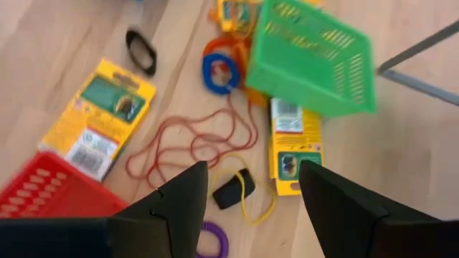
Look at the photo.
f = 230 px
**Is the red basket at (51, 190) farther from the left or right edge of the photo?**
Right

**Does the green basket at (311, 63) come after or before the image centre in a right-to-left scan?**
Before

